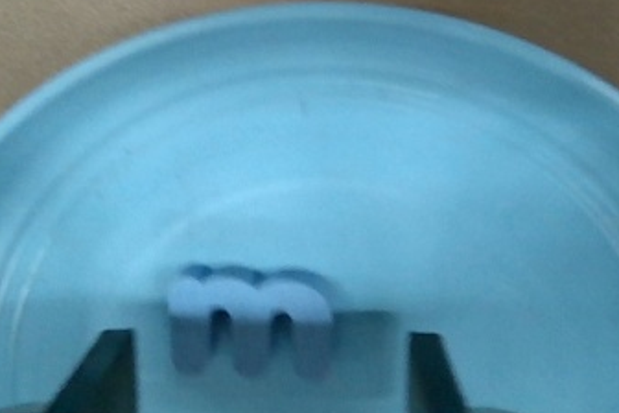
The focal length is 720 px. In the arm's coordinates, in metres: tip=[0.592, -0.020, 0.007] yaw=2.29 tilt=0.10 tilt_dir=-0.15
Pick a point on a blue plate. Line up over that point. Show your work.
Blue plate: at (478, 194)
Spot straight below the gripper: (272, 375)
Offset right in the picture: about 0.047 m
Offset up in the picture: about 0.045 m
Picture right, in the arm's axes = (cos(yaw), sin(yaw)) = (cos(2.29), sin(2.29)) = (-0.659, 0.752)
Picture up, in the arm's axes = (-sin(yaw), cos(yaw)) = (-0.752, -0.659)
Move = offset right * picture right + offset up * picture up = 0.047 * (-0.659, 0.752) + 0.045 * (-0.752, -0.659) = (-0.065, 0.006) m
Goal = tip + move = (0.592, -0.020) + (-0.065, 0.006) = (0.527, -0.014) m
Length of the move = sqrt((-0.065)^2 + 0.006^2) = 0.065 m
Lined up to begin with (within 0.02 m)? 0.065 >= 0.02, so no
